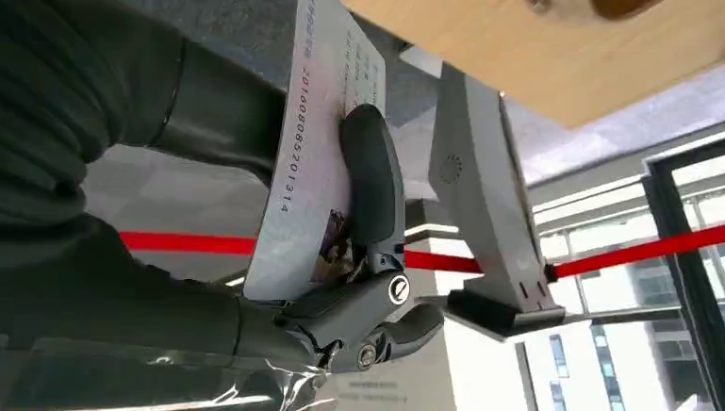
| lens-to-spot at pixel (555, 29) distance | 1.2 feet |
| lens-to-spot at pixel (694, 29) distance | 1.2 feet |
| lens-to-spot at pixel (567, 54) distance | 1.3 feet |
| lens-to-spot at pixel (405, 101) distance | 6.3 feet |
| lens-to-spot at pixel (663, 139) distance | 9.2 feet |
